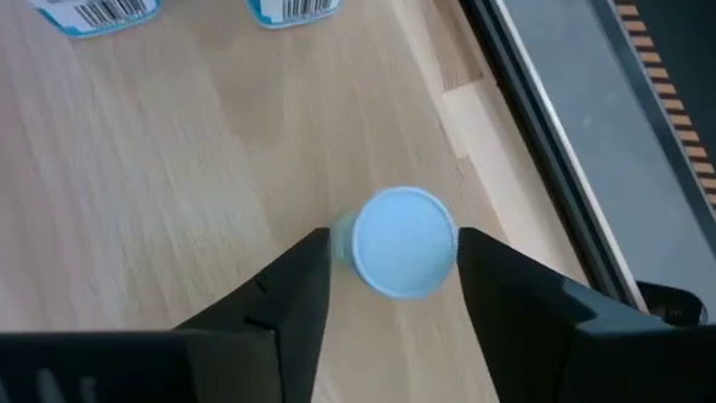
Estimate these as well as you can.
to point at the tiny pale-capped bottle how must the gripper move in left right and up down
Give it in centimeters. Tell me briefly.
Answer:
Slide 0.2 cm to the left and 0.8 cm up.
